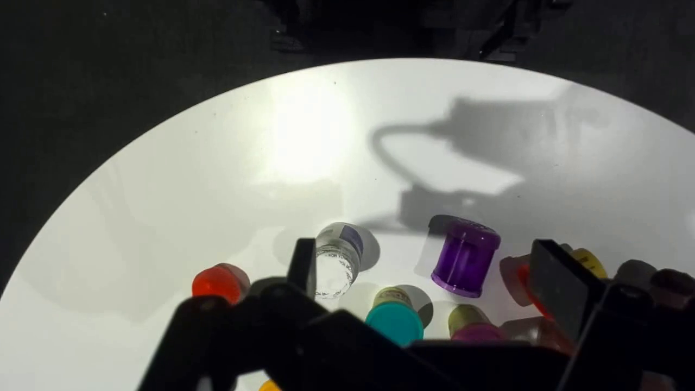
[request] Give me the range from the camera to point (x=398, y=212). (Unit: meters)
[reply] About 0.381 meters from the camera.
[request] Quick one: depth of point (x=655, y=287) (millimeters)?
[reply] That's 347 millimeters.
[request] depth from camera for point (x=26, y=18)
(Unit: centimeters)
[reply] About 114.3 centimeters from the camera.
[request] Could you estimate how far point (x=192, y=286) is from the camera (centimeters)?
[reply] Around 37.6 centimeters.
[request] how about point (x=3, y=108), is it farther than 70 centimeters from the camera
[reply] Yep
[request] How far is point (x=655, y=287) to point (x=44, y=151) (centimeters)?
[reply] 147.1 centimeters
